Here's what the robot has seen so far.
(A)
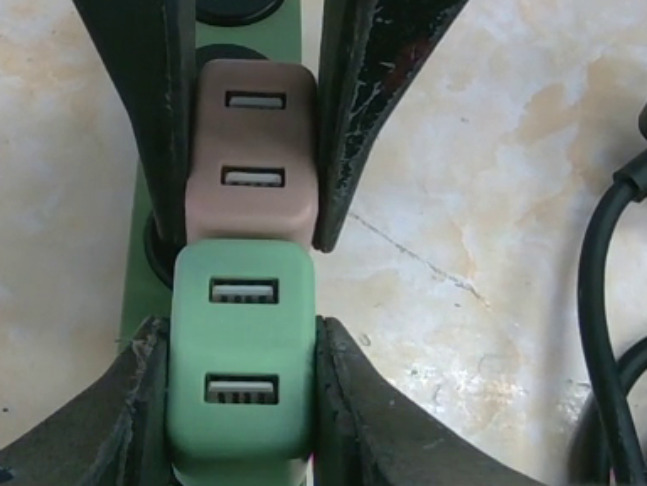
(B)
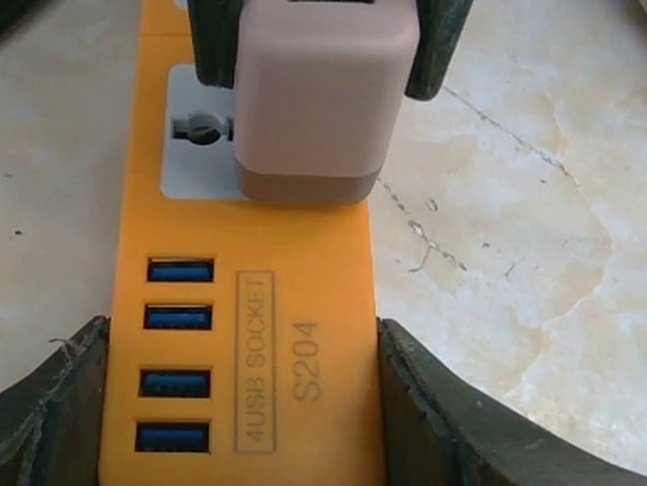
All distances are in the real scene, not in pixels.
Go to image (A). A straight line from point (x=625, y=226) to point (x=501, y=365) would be 64 millimetres long.
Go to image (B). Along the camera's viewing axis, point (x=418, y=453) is 109 millimetres out.
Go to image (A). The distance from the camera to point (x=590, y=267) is 212 millimetres.
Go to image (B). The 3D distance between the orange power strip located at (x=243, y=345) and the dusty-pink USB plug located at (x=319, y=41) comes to 55 millimetres.
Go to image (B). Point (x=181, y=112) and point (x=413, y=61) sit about 56 millimetres from each other.
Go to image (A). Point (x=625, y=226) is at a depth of 236 millimetres.
